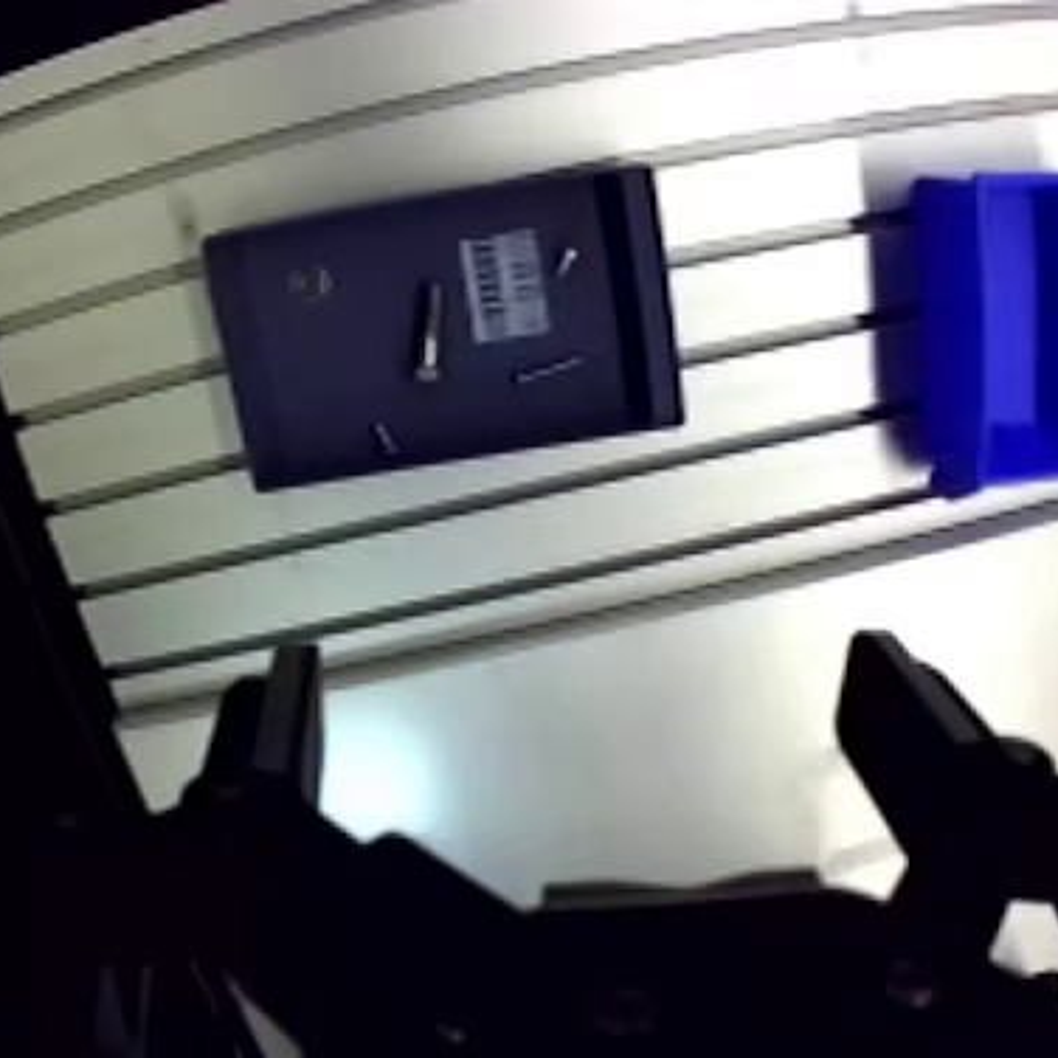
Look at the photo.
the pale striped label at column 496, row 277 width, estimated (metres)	0.038
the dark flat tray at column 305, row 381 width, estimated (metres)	0.129
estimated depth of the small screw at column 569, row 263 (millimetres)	496
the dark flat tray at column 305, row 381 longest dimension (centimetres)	20.9
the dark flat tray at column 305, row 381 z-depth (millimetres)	523
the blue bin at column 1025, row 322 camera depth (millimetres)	500
